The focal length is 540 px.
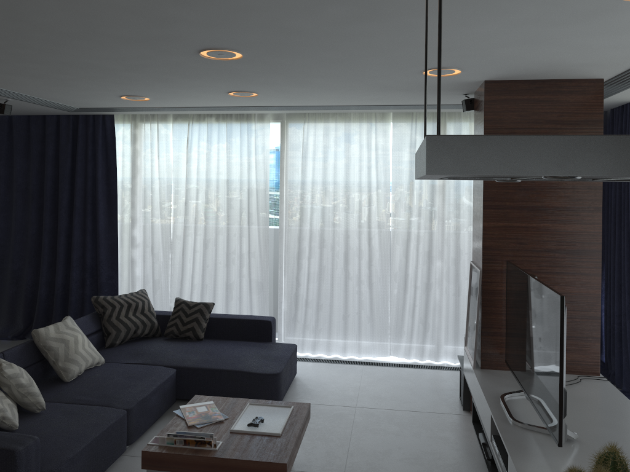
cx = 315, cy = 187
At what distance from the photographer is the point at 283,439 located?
3.09 m

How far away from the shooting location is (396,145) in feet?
18.4

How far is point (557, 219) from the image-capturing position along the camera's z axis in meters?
3.78

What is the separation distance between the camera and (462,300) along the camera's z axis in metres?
5.53

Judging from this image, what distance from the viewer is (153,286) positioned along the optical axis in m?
6.00

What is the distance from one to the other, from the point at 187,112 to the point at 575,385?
432cm

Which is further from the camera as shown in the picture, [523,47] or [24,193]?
[24,193]

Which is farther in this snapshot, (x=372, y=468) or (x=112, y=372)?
(x=112, y=372)

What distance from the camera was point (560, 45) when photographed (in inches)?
114

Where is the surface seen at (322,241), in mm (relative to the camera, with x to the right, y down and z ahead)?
(74, 567, 5674)

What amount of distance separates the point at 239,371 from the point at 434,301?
2.21 m

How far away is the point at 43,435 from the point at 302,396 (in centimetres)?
210

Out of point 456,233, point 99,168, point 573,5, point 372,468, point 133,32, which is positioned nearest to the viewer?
point 573,5

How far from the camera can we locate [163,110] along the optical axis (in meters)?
5.56

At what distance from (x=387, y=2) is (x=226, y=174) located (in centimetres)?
396

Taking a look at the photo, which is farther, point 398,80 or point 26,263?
point 26,263

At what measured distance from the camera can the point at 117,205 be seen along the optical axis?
6.04m

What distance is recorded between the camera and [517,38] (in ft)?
9.09

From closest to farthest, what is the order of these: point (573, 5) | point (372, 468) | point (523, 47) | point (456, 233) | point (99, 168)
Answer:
point (573, 5) → point (523, 47) → point (372, 468) → point (456, 233) → point (99, 168)

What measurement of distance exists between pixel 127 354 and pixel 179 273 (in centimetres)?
145

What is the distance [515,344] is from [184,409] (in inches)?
84.4

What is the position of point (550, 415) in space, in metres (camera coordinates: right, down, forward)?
(1.15, 1.12, 2.66)

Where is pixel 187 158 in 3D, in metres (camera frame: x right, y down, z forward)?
(-1.39, -0.32, 5.93)
